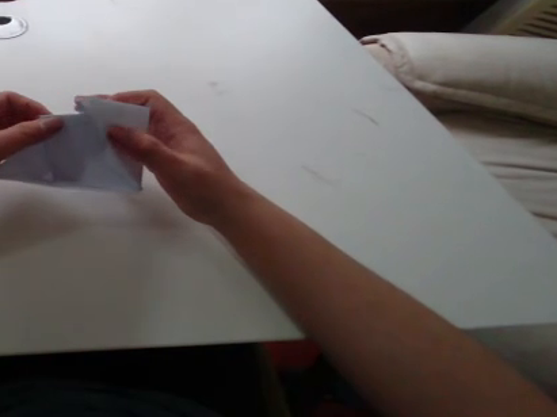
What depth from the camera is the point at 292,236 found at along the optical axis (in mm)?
324

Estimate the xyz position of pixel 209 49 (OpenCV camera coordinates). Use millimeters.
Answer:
(-58, -245, 507)

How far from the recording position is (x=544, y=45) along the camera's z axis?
1186 mm

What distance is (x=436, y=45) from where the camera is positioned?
3.666 ft

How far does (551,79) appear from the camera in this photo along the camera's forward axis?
1.20m

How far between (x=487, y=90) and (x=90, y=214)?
1.04 m

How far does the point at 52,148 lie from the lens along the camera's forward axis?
0.937 feet

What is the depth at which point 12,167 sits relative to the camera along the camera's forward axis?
0.27 metres

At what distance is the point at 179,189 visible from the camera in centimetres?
28.4

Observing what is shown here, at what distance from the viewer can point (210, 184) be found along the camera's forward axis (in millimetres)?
288

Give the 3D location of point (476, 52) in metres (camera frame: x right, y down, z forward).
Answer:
(0.407, -0.450, 1.137)

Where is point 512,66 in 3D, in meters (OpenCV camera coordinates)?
(0.466, -0.411, 1.165)

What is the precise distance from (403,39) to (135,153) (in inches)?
40.82

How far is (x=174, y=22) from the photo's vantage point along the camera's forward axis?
515 mm
